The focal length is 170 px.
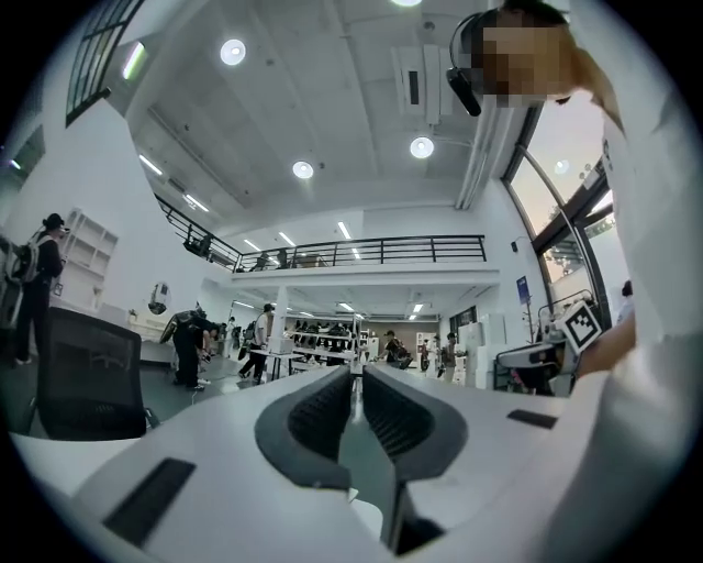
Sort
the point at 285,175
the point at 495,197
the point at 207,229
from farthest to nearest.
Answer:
the point at 207,229, the point at 285,175, the point at 495,197

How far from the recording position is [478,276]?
3.189 metres

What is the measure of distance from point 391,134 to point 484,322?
5.279 m

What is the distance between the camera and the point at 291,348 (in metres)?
2.817

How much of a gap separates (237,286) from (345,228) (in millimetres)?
4637

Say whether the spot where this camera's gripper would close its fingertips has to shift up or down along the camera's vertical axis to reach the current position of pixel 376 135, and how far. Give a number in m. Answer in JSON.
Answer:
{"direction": "up", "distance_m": 3.899}

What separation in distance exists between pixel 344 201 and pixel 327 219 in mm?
1595

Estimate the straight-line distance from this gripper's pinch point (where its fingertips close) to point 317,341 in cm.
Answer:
459.2

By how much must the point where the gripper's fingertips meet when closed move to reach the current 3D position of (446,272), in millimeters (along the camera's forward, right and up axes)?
(3252, 2022, 279)

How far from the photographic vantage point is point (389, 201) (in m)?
4.615

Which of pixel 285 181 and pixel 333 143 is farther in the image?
pixel 285 181

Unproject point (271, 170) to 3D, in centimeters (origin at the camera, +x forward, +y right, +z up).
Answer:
(446.8, -269.8, 364.9)

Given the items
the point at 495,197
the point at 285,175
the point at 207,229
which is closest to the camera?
the point at 495,197

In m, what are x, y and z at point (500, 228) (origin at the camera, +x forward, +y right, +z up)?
(2.987, 3.381, 1.259)

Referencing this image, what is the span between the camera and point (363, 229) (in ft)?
15.244

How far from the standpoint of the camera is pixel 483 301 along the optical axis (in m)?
3.964

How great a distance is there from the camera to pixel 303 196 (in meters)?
5.252

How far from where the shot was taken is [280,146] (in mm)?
3734

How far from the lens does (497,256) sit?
10.551 ft

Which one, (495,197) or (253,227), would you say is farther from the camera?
(253,227)

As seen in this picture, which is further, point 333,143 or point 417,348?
point 417,348

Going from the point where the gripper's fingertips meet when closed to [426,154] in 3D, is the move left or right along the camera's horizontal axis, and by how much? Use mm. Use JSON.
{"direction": "right", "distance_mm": 1668}

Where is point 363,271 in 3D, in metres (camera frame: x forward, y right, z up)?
(3.750, 0.198, 0.259)

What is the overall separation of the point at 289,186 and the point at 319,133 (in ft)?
7.167

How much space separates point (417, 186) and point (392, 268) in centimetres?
303.0

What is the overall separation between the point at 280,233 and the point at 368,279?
5.584 metres

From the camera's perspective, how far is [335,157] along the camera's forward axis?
4141 millimetres
